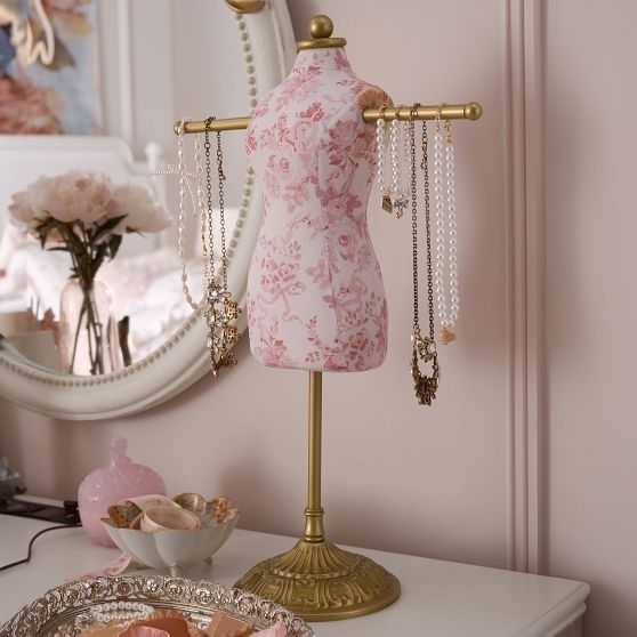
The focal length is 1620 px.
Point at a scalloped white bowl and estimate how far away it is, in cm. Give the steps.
Location: (172, 543)
Opposite edges: (118, 547), (227, 538)
Span in the image = √((227 - 118)² + (547 - 538)²) = 109 px
Actual span ≈ 9.8 cm
Distance from the camera = focal length × actual span / span in the image = 1620 × 9.8 / 109 = 145.7 cm
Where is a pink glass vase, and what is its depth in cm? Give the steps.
Location: (113, 490)
Opposite edges: (83, 526), (135, 464)
Span in the image = √((135 - 83)² + (526 - 464)²) = 81 px
Actual span ≈ 8.0 cm
Distance from the camera = focal length × actual span / span in the image = 1620 × 8.0 / 81 = 160.0 cm
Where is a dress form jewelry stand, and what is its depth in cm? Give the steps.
Location: (312, 555)
Opposite edges: (316, 619), (330, 21)
Span in the image = √((330 - 316)² + (619 - 21)²) = 598 px
Actual span ≈ 51.4 cm
Distance from the camera = focal length × actual span / span in the image = 1620 × 51.4 / 598 = 139.2 cm
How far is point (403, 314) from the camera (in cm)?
154.2
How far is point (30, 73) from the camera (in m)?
1.767
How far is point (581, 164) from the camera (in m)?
1.435
